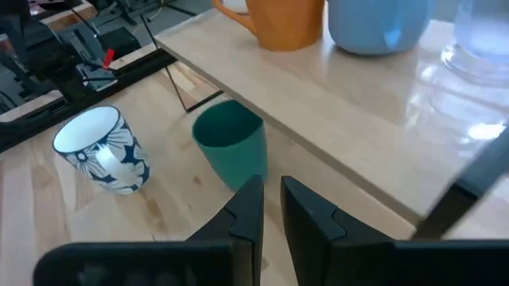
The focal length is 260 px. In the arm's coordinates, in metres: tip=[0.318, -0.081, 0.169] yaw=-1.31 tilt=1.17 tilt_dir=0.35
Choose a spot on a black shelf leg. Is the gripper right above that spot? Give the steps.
Black shelf leg: at (452, 208)
Where the gripper would land: (289, 230)
Gap right in the picture: about 0.068 m
Gap up in the picture: about -0.009 m, ignoring height (the point only appears above the landing spot because of the viewpoint)
Picture right, in the arm's axes = (cos(yaw), sin(yaw)) = (cos(-1.31), sin(-1.31)) = (0.258, -0.966)
Picture up, in the arm's axes = (-sin(yaw), cos(yaw)) = (0.966, 0.258)
Move = gap right * picture right + gap up * picture up = 0.068 * (0.258, -0.966) + (-0.009) * (0.966, 0.258) = (0.009, -0.068) m
New position = tip + move = (0.318, -0.081) + (0.009, -0.068) = (0.327, -0.149) m
Length of the move = sqrt(0.009^2 + (-0.068)^2) = 0.069 m
Lined up (within 0.02 m)? 0.069 >= 0.02, so no
